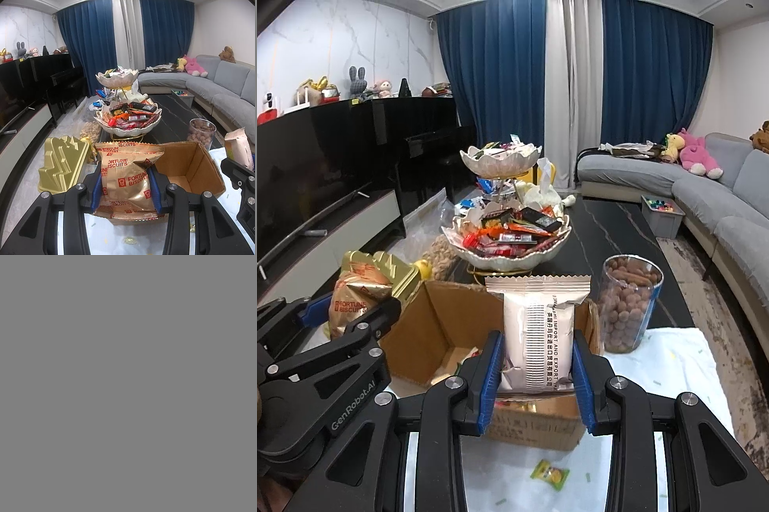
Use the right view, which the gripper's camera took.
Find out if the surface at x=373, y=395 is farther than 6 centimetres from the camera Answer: Yes
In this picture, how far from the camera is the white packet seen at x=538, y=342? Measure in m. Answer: Close to 0.093 metres.
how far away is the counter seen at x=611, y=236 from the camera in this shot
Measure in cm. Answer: Roughly 70.6 centimetres.
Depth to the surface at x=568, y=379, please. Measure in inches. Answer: Somewhere near 3.5 inches.
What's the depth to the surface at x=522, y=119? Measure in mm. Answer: About 2214 millimetres.
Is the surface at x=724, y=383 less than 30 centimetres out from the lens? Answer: No
